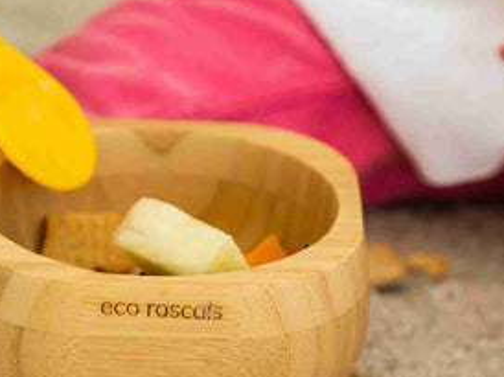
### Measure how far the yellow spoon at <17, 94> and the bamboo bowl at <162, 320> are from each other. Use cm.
11.6 cm.

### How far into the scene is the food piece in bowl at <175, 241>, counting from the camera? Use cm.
53.7 cm.

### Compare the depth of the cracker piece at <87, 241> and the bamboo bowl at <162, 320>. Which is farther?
The cracker piece.

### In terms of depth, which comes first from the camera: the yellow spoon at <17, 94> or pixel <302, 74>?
The yellow spoon at <17, 94>.

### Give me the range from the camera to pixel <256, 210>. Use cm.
60.0 cm.

